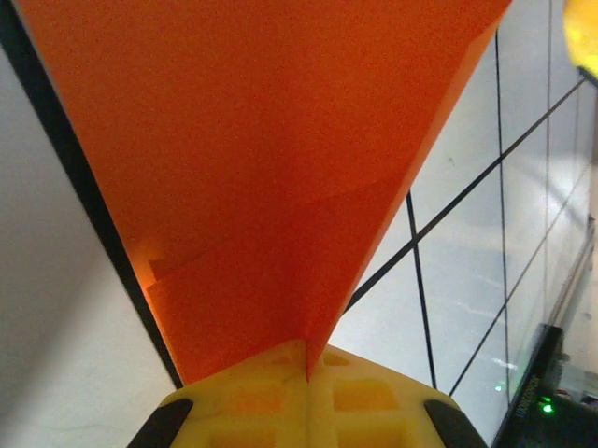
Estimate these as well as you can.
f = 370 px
i need the depth for the spot at pixel (420, 315)
Answer in metres.

about 0.159m

distance camera the spot at pixel (189, 176)
Answer in metres.

about 0.074m

Which has the larger depth value, the spot at pixel (314, 323) or the spot at pixel (390, 421)?

the spot at pixel (314, 323)

